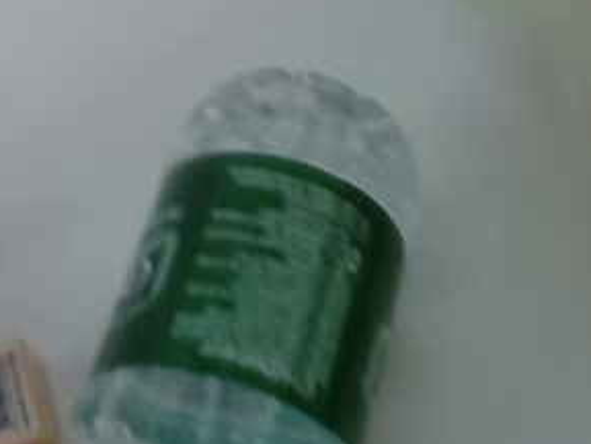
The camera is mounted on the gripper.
**What's the distance to the spot at (370, 72) from the camera position (metres)? Round it.**
0.36 m

**depth from camera for the spot at (31, 130)
Use metres. Round it.**
0.38 m

**distance from camera to the spot at (380, 179) (metres)? Round it.**
0.27 m

**how far between the spot at (532, 68) and the spot at (436, 286)
Use metres. Round it.**
0.07 m

**Check if the spot at (282, 15) is closer to camera than the spot at (436, 286).**
No

**distance from camera to the spot at (532, 68) (metres)? Round it.**
0.35 m

**Need depth of the spot at (142, 192) from the camera. Use metres. Round it.**
0.35 m

